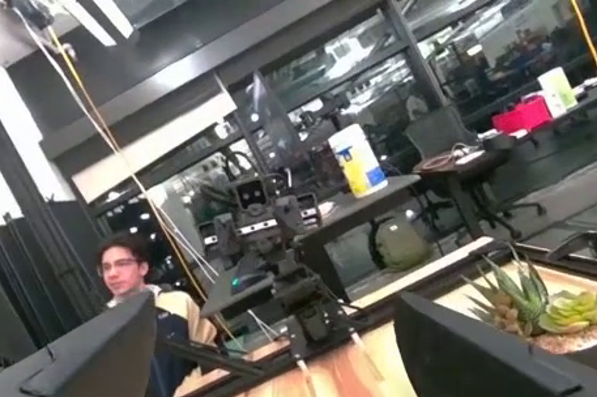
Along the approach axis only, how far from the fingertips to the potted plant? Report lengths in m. approx. 0.232 m
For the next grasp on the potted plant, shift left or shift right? right
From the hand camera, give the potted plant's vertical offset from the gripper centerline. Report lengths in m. down by 0.153 m
